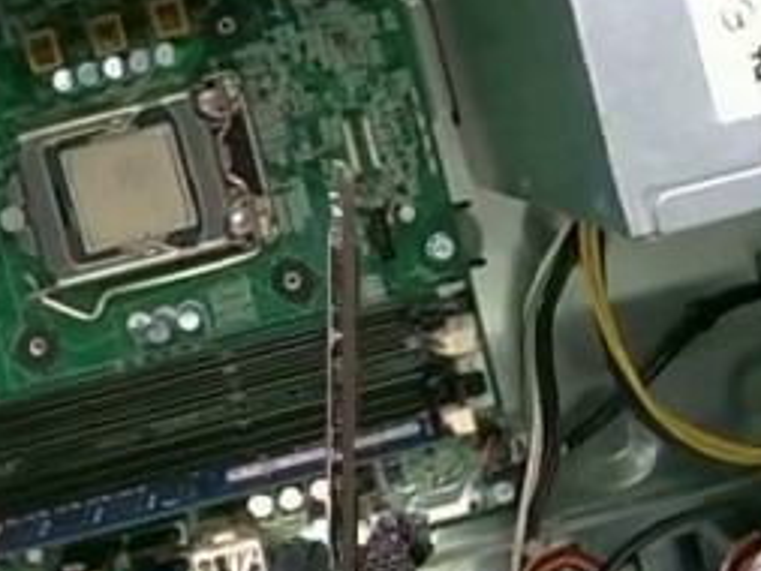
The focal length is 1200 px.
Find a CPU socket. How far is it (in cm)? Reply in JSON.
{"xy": [145, 187], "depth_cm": 33.5}
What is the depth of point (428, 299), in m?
0.34
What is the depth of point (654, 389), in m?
0.35
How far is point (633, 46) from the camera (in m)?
0.20
